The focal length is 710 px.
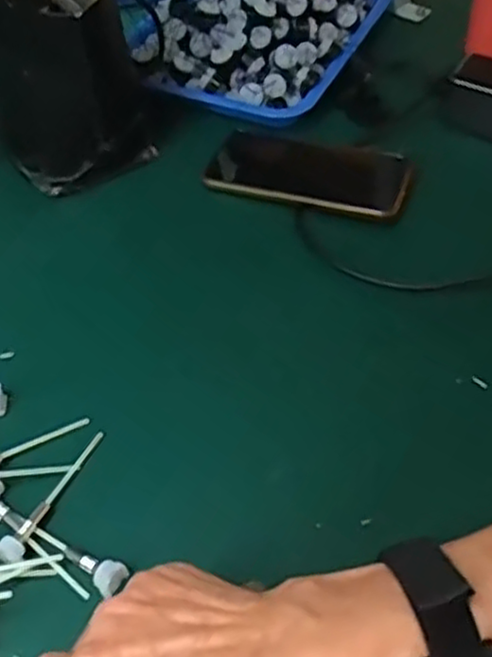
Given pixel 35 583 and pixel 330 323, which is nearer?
pixel 35 583

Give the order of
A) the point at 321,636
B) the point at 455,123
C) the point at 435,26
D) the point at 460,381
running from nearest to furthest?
1. the point at 321,636
2. the point at 460,381
3. the point at 455,123
4. the point at 435,26

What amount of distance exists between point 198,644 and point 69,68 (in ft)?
1.267

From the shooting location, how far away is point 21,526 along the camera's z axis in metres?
0.401

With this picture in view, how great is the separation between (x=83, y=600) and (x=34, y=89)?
0.347 m

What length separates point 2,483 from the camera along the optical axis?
16.29 inches

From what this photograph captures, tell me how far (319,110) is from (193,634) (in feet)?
1.585

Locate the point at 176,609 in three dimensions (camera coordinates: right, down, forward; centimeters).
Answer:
(-2.8, 11.4, 30.1)

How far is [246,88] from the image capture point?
624 millimetres

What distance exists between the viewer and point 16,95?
52.3 cm

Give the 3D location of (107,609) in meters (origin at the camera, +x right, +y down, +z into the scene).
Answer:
(-0.057, 0.115, 0.306)

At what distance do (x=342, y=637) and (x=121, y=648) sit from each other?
0.282ft

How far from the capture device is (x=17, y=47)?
1.598 feet

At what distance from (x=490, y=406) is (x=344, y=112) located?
33.1 cm

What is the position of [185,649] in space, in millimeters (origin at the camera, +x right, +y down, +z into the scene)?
(-23, 123, 286)

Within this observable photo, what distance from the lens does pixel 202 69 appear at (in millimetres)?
644

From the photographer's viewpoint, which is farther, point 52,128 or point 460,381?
point 52,128

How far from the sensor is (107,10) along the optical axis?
0.494 metres

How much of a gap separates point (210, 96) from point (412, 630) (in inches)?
19.67

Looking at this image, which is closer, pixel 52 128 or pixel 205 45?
pixel 52 128

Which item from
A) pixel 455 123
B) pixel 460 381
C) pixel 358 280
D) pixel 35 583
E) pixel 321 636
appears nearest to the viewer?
pixel 321 636

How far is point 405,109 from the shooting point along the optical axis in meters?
0.662

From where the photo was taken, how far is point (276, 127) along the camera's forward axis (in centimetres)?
63.0
